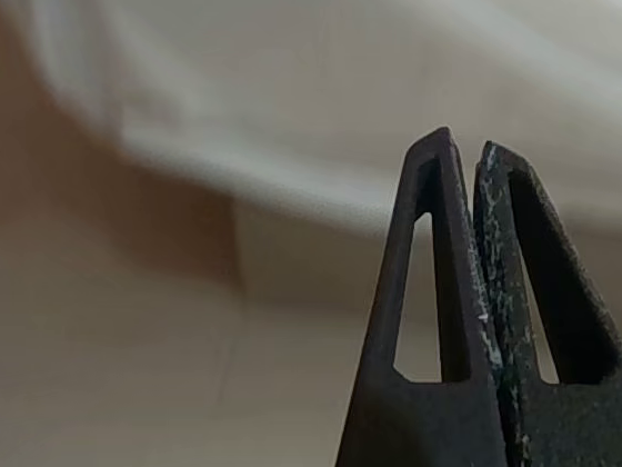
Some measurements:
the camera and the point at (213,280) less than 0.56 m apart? No
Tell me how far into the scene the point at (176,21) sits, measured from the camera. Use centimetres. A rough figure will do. 57 cm
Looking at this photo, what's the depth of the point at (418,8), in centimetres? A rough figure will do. 47 cm
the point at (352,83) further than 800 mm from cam No
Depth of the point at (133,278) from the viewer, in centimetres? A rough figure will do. 99 cm
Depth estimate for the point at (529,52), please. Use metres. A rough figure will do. 0.46 m
